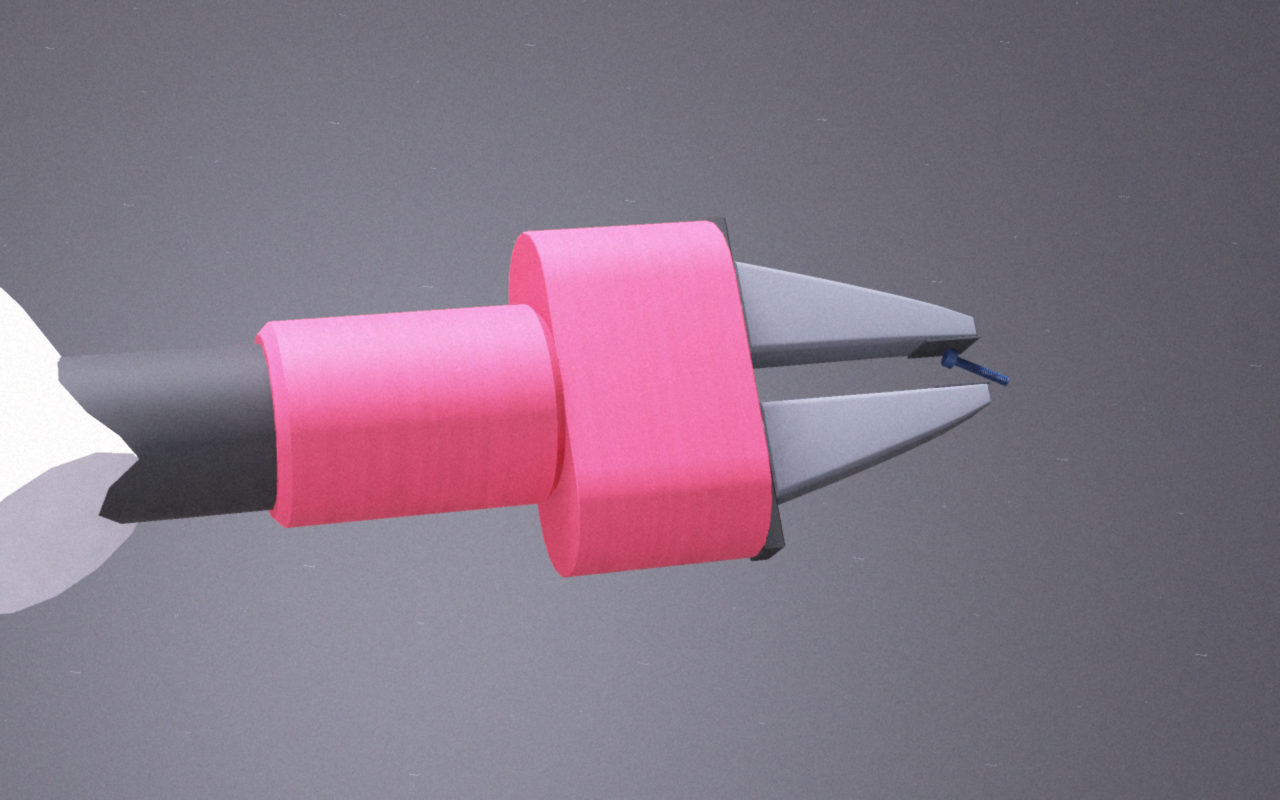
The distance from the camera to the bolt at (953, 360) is 62.1 centimetres.
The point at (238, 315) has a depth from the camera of 163.5 centimetres.
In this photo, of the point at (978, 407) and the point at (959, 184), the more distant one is the point at (959, 184).
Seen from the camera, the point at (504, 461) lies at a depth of 56.1 centimetres.
